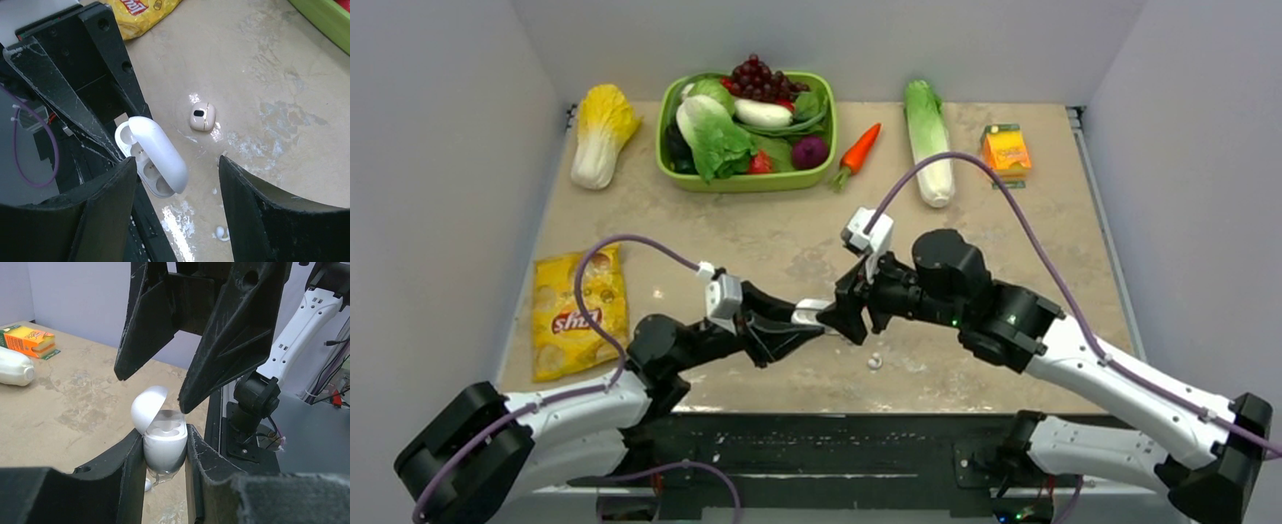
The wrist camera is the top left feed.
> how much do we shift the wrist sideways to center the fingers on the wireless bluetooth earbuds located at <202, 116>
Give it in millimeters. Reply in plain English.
The side offset from the fingertips to the wireless bluetooth earbuds located at <202, 116> works out to 43 millimeters right.
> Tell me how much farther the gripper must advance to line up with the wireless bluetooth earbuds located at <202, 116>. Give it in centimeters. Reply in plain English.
The approach-axis offset between the TCP and the wireless bluetooth earbuds located at <202, 116> is 19.0 centimeters.
